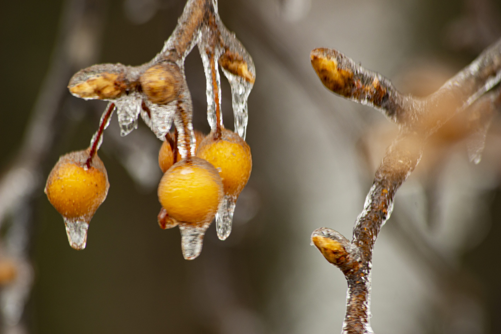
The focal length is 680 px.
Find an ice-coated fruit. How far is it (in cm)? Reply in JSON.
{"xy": [77, 193], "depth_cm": 10.6}
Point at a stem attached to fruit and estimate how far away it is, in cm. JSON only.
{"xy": [216, 95], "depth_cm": 10.3}
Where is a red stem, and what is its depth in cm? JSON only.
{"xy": [99, 135], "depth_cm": 11.1}
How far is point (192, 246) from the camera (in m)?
0.099
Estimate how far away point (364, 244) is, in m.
0.096
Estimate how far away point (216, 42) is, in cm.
10.1
